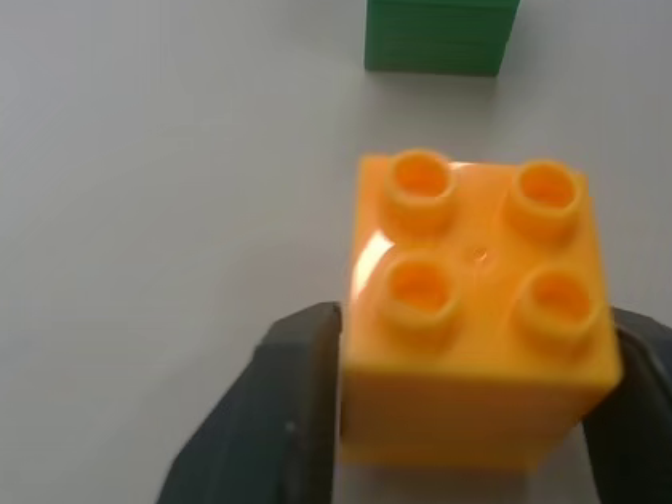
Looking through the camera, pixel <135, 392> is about 10.6 cm away.
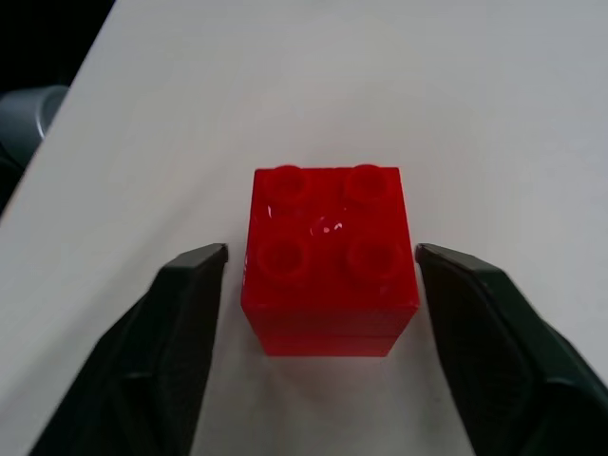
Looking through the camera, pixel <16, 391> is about 9.9 cm away.
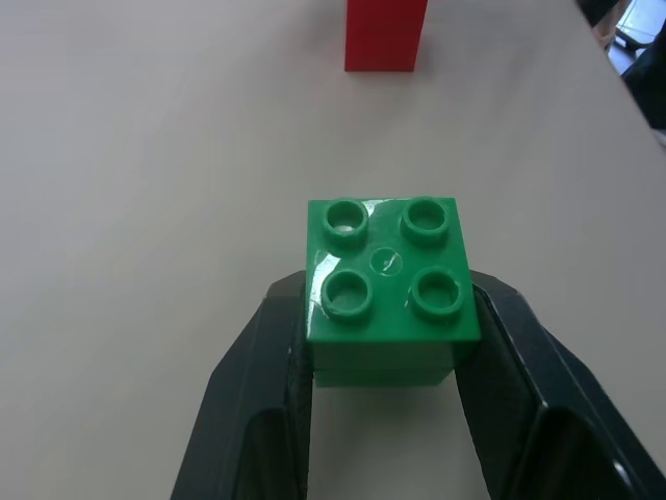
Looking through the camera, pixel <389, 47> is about 18.9 cm away.
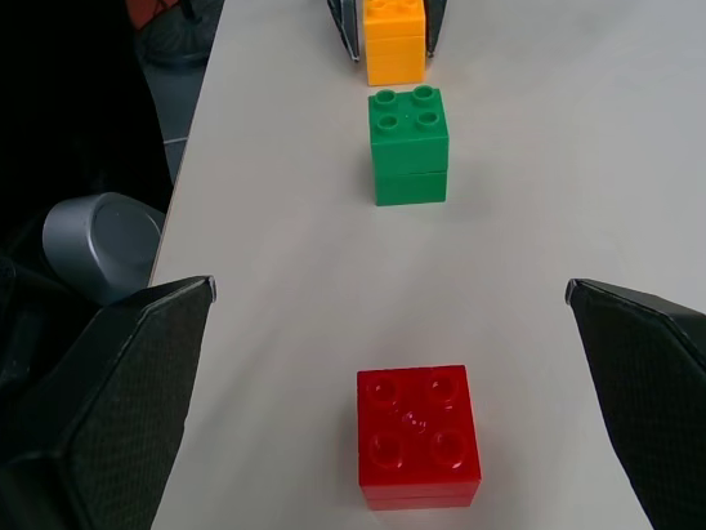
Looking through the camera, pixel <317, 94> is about 26.9 cm away.
